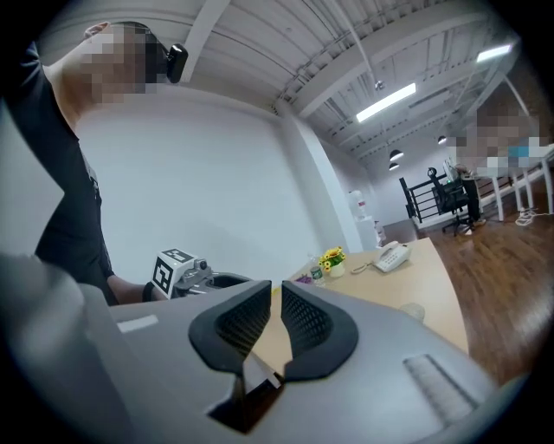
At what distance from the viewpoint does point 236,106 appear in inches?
45.49

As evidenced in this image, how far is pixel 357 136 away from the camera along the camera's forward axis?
3350mm

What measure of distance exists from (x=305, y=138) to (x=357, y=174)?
3.185 m

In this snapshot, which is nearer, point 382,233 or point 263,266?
point 263,266

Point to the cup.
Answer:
(414, 310)

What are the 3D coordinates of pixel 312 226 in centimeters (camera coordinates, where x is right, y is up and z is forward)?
(38.5, -9.8, 144.0)

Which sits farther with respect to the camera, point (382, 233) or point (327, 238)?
point (382, 233)

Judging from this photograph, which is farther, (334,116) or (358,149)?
(358,149)

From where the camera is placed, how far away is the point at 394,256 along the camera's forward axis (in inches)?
22.19

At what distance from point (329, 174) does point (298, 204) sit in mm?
633

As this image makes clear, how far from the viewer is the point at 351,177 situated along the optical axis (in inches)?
127.18

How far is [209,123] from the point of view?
0.955m

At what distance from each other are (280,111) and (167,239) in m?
2.032

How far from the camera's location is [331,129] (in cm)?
273.3

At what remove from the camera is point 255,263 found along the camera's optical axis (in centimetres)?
90.0

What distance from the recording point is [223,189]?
0.900 metres

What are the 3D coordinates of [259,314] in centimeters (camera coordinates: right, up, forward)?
(-1.5, -7.5, 8.8)

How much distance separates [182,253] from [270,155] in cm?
134.0
